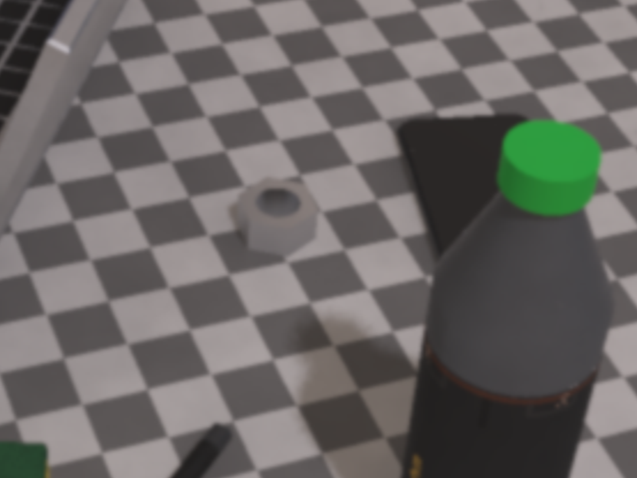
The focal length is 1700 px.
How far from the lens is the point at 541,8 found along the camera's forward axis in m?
0.927

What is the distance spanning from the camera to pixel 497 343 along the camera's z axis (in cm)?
53.7

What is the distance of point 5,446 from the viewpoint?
2.074 feet

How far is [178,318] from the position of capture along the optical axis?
0.729 meters

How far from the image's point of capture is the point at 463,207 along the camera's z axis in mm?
785

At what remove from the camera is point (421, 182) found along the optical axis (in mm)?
796

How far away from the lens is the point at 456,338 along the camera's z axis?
21.48 inches

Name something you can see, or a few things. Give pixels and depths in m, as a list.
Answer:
- bottle (504,378): 0.544 m
